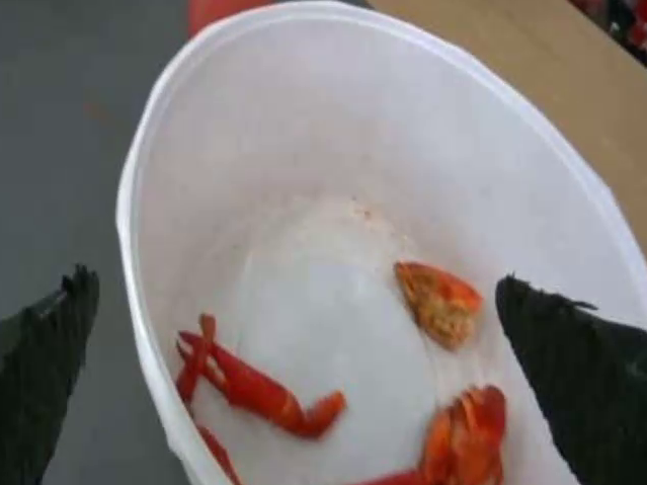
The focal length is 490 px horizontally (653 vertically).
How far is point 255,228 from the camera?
29.8 centimetres

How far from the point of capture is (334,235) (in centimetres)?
31.9

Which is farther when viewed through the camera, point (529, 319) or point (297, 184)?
point (297, 184)

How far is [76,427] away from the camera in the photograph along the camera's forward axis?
0.213 m

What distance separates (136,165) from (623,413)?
0.154m

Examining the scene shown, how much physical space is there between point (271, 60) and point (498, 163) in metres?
0.132

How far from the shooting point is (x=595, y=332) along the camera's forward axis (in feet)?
0.332

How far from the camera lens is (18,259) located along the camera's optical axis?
0.242 m

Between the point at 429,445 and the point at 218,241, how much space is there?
0.461 feet

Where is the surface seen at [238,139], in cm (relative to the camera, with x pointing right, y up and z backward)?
(-4.6, 4.1, -26.4)

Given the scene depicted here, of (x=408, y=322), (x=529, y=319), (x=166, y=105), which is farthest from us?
(x=408, y=322)

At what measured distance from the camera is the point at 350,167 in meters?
0.314

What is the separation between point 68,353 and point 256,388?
14.1 cm

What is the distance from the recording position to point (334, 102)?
29.3 centimetres

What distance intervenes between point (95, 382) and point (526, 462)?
0.698ft

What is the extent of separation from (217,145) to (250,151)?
28 millimetres

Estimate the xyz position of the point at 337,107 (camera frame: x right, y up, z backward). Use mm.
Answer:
(7, 58, -295)

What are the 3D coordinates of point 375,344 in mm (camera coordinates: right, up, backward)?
(29, -45, -293)

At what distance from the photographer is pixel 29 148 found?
0.278 metres

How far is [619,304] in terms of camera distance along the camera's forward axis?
0.240 m

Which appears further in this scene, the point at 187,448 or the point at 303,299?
the point at 303,299

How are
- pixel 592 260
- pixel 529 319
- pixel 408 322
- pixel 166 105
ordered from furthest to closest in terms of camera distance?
pixel 408 322, pixel 592 260, pixel 166 105, pixel 529 319

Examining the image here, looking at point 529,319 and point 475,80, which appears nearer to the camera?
point 529,319
